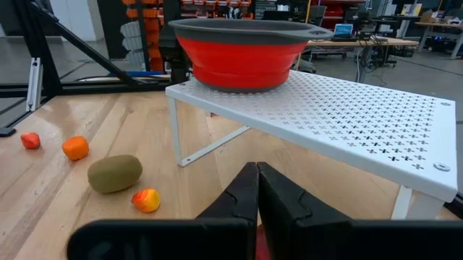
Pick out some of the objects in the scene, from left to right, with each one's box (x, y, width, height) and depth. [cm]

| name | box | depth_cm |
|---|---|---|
| orange toy fruit | [20, 132, 21, 18] | 42.2 |
| orange toy fruit | [62, 136, 27, 24] | 39.3 |
| green kiwi | [88, 155, 55, 39] | 32.1 |
| orange toy fruit | [131, 188, 29, 25] | 29.5 |
| red collapsible bowl | [169, 19, 164, 73] | 25.2 |
| laptop | [331, 24, 26, 18] | 246.5 |

